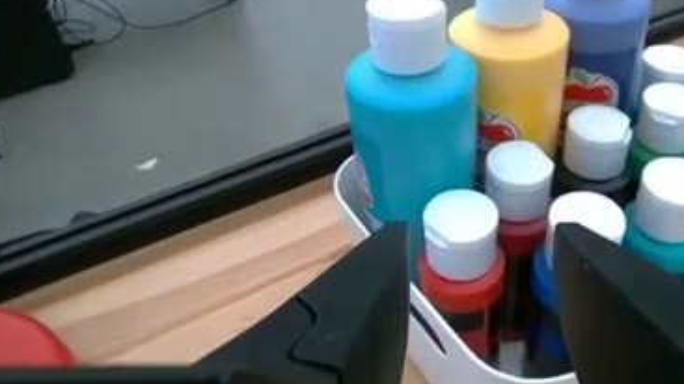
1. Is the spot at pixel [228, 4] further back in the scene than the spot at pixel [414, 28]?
yes
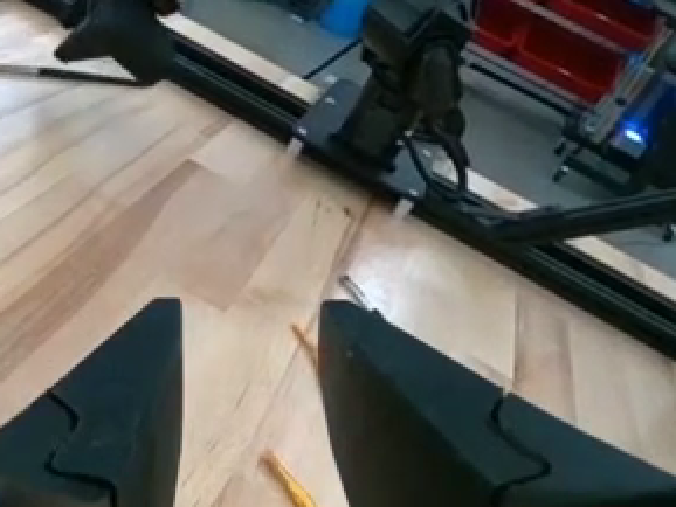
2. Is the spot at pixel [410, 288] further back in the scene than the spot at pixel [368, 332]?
yes
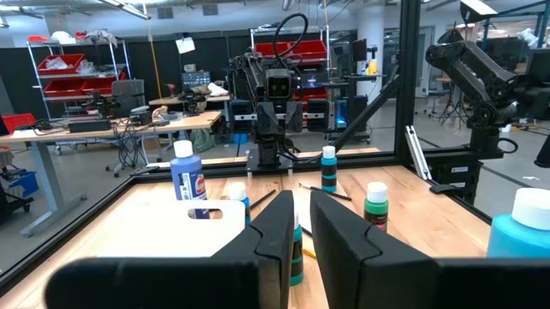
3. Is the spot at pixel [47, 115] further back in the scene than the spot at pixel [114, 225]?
yes
